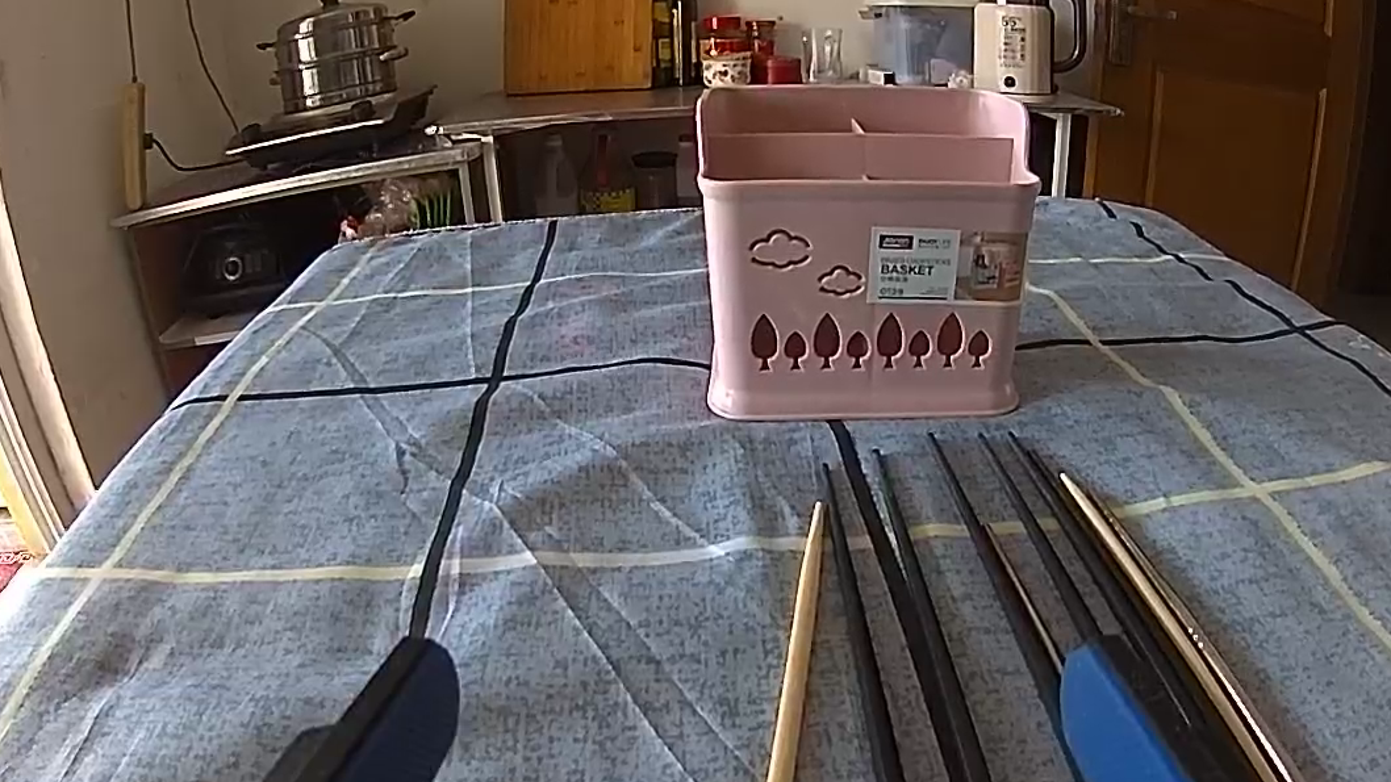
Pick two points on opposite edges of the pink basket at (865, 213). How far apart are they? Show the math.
True size: about 13.6 cm
Opposite edges: (708, 254), (1025, 248)
Size in pixels = sqrt((1025 - 708)^2 + (254 - 248)^2) = 317 px
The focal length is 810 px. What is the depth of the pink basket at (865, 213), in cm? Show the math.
Distance = focal length * true size / size in pixels = 810 * 13.6 / 317 = 34.8 cm
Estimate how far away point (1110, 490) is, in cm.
30.6
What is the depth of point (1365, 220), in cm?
240.7
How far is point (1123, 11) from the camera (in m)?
1.289
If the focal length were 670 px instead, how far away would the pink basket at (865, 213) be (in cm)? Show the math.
Distance = focal length * true size / size in pixels = 670 * 13.6 / 317 = 28.7 cm
